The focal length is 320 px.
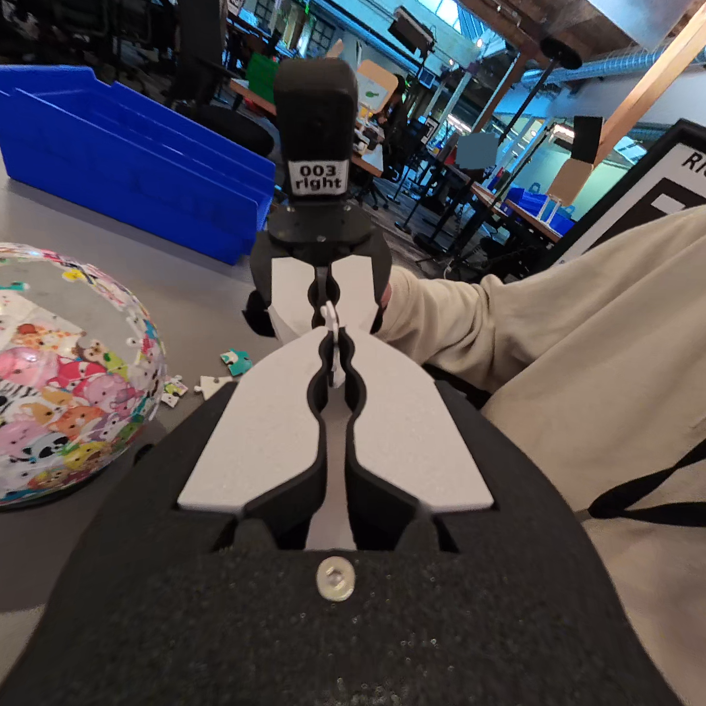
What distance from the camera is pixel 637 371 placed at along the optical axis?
0.30 meters

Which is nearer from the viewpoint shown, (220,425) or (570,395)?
(220,425)

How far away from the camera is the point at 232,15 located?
3.59 meters

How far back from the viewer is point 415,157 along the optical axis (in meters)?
4.58

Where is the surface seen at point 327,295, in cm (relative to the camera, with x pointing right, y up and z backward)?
(-1.7, 3.7, -20.8)

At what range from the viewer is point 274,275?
0.20 metres

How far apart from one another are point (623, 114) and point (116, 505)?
470.3cm

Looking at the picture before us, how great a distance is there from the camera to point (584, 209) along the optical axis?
427.7cm

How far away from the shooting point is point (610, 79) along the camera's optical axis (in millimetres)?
5065

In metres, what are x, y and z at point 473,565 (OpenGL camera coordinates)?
(0.019, -0.033, -0.052)

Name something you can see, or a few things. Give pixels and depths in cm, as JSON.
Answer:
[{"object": "blue bin", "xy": [121, 159], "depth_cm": 34.9}, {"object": "ball", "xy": [38, 376], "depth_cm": 12.5}, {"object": "table", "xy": [188, 284], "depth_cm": 38.2}]

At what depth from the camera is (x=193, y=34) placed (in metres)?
1.52

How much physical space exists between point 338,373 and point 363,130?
2336 mm

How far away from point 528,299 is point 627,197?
0.36 meters

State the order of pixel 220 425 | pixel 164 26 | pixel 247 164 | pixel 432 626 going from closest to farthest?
1. pixel 432 626
2. pixel 220 425
3. pixel 247 164
4. pixel 164 26

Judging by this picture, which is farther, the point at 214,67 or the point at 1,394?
the point at 214,67

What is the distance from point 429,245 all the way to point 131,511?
3.98 m

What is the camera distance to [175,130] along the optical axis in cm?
50.0
